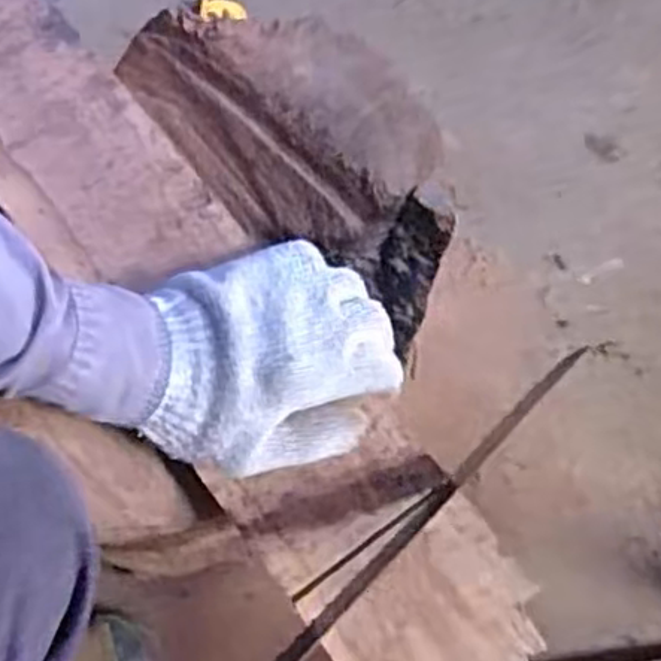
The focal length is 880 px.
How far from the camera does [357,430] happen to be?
484 millimetres

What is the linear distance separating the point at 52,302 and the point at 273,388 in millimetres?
127

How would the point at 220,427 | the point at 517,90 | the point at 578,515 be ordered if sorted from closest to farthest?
the point at 220,427
the point at 578,515
the point at 517,90

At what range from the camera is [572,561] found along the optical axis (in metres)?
0.853

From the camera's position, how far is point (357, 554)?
1.602ft

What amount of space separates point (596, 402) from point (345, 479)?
1.565ft

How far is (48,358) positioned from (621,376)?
658 millimetres

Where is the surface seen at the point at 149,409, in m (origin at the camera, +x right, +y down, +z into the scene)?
(-0.095, 0.040, 0.452)

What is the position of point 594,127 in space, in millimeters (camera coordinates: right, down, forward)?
(273, -222, 1010)

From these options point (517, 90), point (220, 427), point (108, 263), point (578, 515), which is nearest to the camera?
point (220, 427)

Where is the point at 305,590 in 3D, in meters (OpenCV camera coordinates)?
(-0.017, 0.135, 0.485)

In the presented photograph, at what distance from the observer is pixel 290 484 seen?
494mm

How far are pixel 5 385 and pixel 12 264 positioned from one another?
5.9 centimetres

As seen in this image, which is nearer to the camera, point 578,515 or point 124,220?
point 124,220

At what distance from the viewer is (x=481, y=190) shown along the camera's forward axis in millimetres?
965

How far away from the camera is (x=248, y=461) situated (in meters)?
0.466

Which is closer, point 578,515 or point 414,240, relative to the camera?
point 414,240

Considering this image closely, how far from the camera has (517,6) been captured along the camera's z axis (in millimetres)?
1068

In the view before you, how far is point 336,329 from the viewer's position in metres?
0.483

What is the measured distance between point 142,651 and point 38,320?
1.506 ft

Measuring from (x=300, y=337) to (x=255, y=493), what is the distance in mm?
91

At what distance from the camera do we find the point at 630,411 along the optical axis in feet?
2.996
